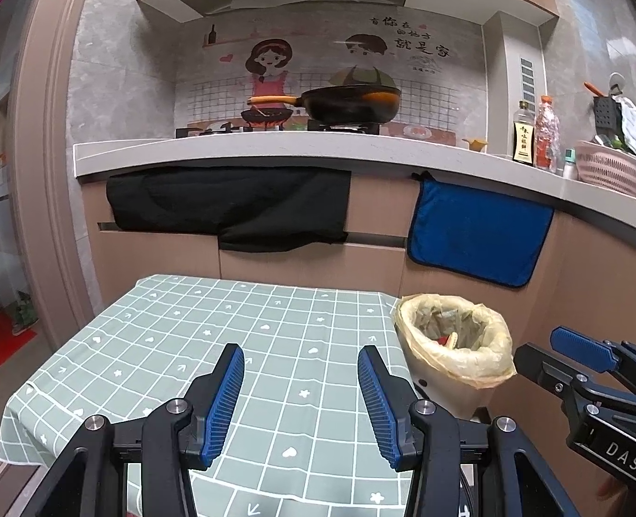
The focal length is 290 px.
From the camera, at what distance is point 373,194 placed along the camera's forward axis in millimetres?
596

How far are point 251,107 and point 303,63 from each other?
288 mm

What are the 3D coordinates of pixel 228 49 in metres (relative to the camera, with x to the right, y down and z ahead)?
(-0.370, -0.931, 0.983)

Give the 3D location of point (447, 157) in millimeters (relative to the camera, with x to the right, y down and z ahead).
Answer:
(267, -208, 525)

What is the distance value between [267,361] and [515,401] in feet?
2.530

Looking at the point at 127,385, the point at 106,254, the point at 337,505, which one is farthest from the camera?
the point at 106,254

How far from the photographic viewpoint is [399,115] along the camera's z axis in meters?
1.023

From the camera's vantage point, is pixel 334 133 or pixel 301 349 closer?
pixel 301 349

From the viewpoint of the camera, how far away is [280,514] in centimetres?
18.8

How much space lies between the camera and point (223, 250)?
680mm

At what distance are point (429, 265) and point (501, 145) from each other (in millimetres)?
679

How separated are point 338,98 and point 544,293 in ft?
2.487

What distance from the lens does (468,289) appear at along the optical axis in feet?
2.087

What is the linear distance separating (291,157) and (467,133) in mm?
856

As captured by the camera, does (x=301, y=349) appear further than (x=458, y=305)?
No

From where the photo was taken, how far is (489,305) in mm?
642

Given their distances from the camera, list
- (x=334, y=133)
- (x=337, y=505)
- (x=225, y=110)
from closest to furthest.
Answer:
(x=337, y=505) → (x=334, y=133) → (x=225, y=110)

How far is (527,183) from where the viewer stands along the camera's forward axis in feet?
1.682

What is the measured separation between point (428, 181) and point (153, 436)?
24.33 inches

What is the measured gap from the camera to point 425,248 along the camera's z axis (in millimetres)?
609

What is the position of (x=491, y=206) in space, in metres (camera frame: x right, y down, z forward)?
(0.393, -0.123, 0.562)

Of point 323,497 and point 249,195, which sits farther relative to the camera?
point 249,195

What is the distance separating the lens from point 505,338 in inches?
17.55
